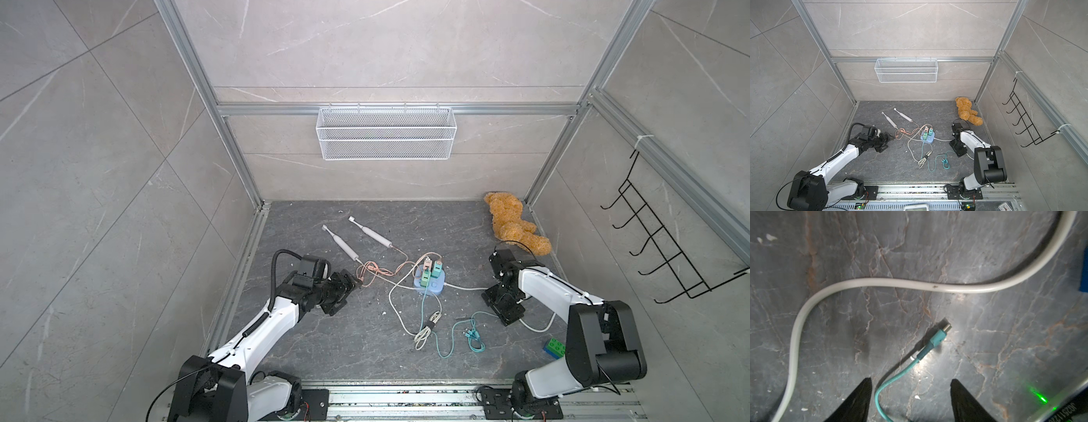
Q1. Determine the axial distance between the fingertips and the teal plug at (938, 337).
A1. 2.0 cm forward.

Q2. Should the end effector go left or right so it's aligned with the teal plug at (938, 337)?
A2. Easy: right.

